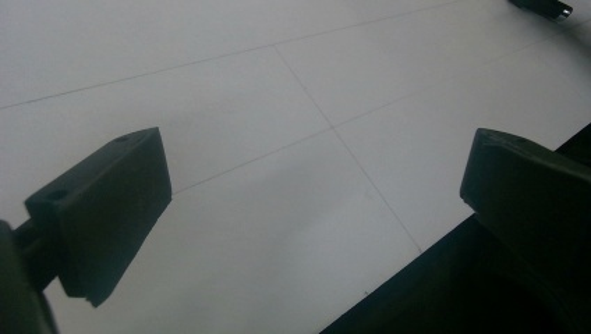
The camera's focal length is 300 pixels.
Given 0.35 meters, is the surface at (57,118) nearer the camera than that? yes
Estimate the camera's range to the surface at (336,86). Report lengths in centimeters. The surface at (336,86) sits about 25.3 centimeters away.
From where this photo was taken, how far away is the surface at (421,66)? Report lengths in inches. I'd say 11.6 inches.
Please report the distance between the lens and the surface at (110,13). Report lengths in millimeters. The depth is 231 millimeters.
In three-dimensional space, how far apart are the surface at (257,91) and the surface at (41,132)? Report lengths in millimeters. That's roughly 137 millimeters.
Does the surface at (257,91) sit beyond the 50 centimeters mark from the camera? no
